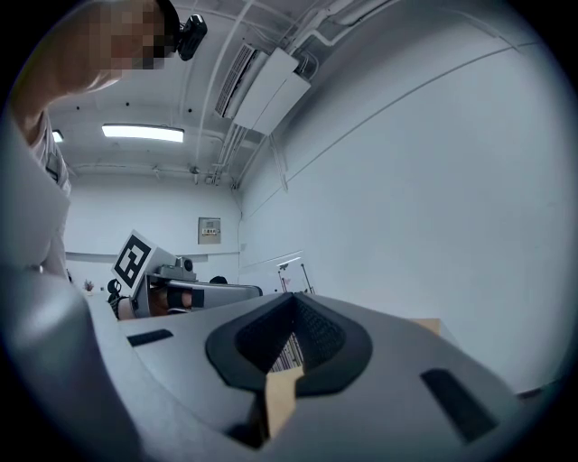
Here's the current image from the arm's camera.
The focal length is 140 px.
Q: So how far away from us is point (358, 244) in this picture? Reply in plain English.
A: I'd say 87.2 centimetres.
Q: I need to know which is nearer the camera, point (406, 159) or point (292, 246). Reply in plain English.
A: The closer one is point (406, 159).
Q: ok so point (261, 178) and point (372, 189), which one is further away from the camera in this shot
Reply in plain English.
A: That would be point (261, 178).
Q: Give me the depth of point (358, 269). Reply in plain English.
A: Roughly 86.9 centimetres from the viewpoint.
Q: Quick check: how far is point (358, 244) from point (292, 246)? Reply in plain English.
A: Around 72.3 centimetres, point to point.
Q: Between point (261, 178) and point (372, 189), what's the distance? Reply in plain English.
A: Estimated: 165.2 centimetres.
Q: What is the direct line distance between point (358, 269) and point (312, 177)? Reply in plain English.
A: About 86.4 centimetres.
